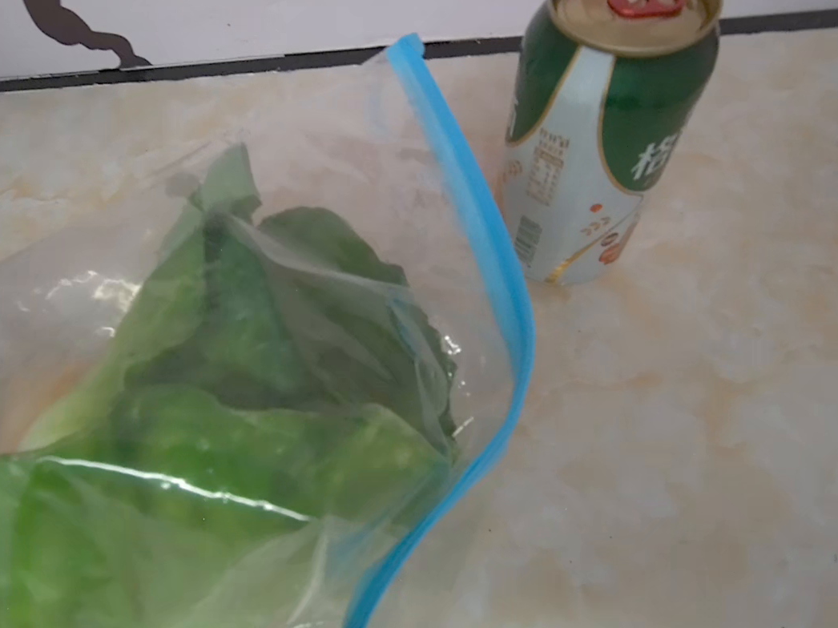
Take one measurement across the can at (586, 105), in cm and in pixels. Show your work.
True span ≈ 6.3 cm
Edge pixels: (516, 70), (673, 149)
Apparent span = √((673 − 516)² + (149 − 70)²) = 176 px
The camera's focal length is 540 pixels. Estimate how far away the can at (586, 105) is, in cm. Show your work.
Depth = focal length × true span / apparent span = 540 × 6.3 / 176 = 19.3 cm
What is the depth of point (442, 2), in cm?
37.1
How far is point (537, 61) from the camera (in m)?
0.19
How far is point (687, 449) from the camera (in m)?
0.23
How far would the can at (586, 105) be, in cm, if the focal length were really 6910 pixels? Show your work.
Depth = focal length × true span / apparent span = 6910 × 6.3 / 176 = 247.3 cm
